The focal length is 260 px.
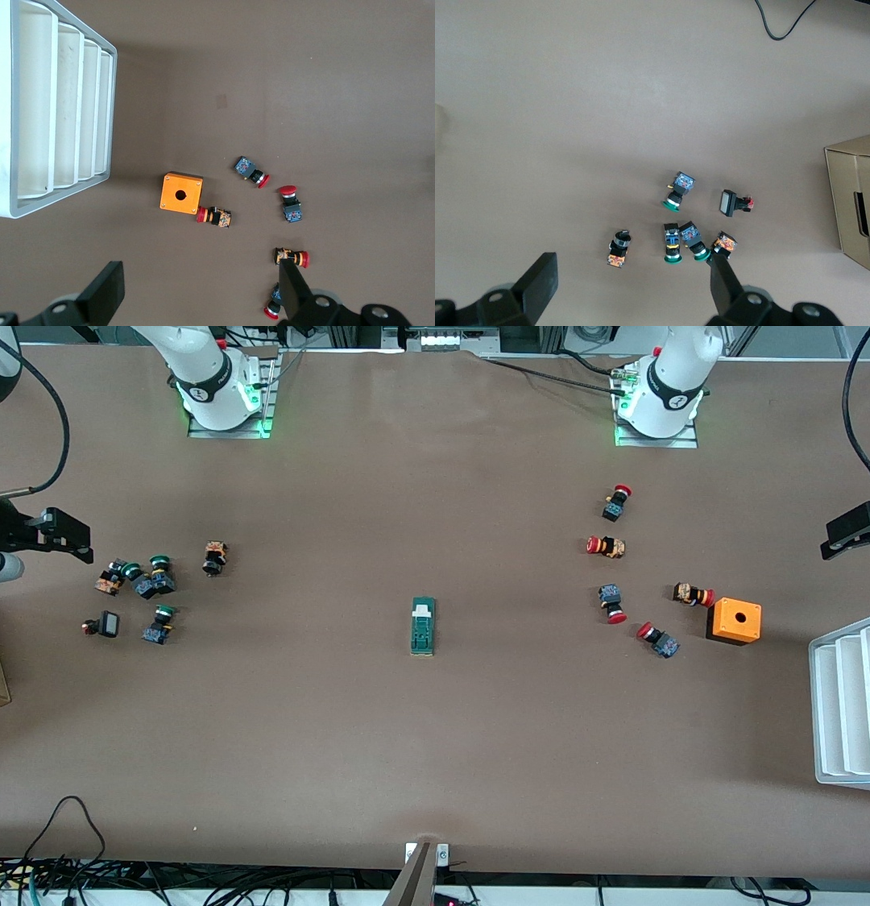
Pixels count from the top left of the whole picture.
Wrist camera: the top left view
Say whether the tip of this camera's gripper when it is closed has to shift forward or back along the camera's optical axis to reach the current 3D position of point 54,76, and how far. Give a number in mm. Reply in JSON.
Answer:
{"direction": "forward", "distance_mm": 197}

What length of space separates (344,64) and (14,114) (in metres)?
0.597

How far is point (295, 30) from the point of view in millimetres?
556

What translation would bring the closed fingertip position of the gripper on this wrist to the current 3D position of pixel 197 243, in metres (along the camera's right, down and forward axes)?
(-0.042, 0.120, 0.455)

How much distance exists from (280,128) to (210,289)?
41.9 cm

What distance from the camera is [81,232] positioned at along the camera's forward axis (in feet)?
2.014

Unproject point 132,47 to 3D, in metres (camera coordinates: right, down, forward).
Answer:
(-0.185, -0.254, 0.559)

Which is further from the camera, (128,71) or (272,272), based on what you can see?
(272,272)

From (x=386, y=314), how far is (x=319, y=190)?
0.539 metres

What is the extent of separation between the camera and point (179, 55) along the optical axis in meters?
0.562

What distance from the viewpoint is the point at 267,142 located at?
0.589 m

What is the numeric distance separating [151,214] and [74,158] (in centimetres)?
22.9

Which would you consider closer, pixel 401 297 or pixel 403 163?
pixel 403 163

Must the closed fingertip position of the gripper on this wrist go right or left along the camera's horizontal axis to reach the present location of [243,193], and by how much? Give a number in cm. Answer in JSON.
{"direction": "right", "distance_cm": 6.5}

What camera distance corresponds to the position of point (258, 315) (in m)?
0.647

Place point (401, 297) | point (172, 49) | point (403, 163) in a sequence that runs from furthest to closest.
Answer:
point (401, 297)
point (403, 163)
point (172, 49)

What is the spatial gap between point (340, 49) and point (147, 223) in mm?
577

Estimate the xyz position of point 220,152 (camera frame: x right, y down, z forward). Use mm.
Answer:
(2, -30, 591)

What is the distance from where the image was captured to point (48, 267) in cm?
62.5

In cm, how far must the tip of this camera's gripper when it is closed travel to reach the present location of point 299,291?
6.7

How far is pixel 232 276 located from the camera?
63.2 cm

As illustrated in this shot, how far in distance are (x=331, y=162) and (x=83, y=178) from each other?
0.519 meters

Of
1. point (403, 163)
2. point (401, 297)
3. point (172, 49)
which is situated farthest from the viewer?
point (401, 297)

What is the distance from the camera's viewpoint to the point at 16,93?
0.305m

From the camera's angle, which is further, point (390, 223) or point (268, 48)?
point (390, 223)

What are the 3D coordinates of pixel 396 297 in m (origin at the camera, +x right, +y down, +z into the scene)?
(0.436, 0.325, 0.643)

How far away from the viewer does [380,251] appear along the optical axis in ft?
2.055
